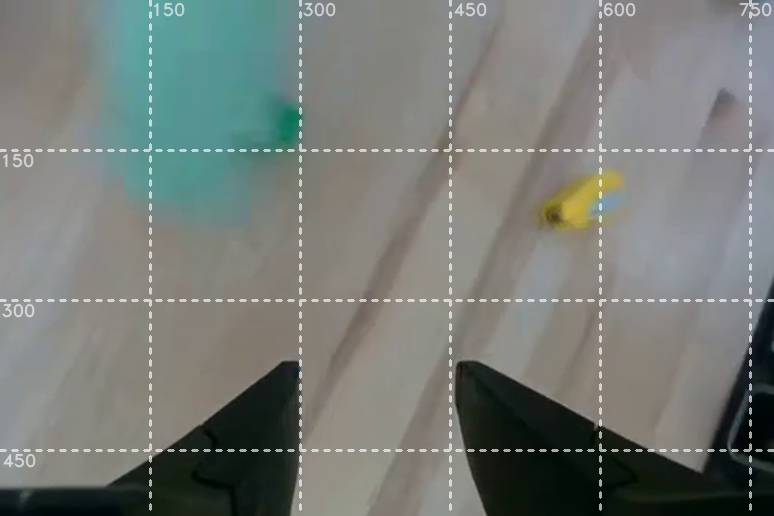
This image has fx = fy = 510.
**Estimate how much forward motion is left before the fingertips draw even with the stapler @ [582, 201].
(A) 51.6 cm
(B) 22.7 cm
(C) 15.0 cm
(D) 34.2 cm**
C

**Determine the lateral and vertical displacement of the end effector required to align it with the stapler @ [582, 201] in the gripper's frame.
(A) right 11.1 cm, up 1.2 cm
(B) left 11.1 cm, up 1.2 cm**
A

